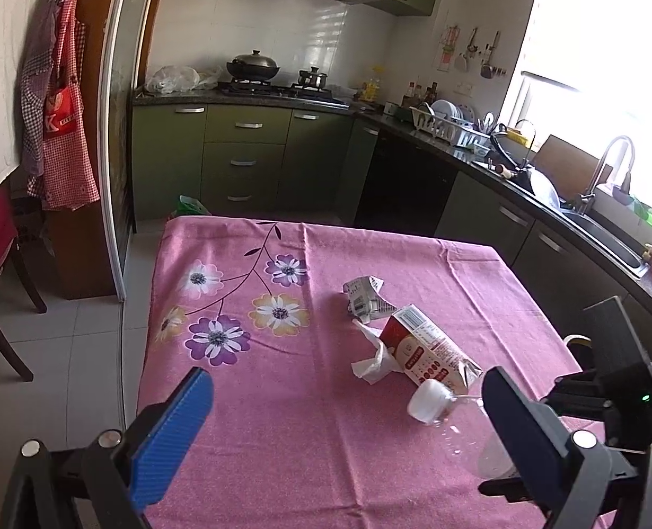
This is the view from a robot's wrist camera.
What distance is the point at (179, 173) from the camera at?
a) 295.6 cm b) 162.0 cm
b
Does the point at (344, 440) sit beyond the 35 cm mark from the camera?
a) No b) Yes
a
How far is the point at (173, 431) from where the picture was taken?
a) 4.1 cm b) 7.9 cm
b
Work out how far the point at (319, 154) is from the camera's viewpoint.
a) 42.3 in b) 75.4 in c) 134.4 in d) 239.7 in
b
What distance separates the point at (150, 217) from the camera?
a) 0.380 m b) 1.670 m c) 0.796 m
b
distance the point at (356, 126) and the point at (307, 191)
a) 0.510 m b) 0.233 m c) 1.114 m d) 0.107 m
a
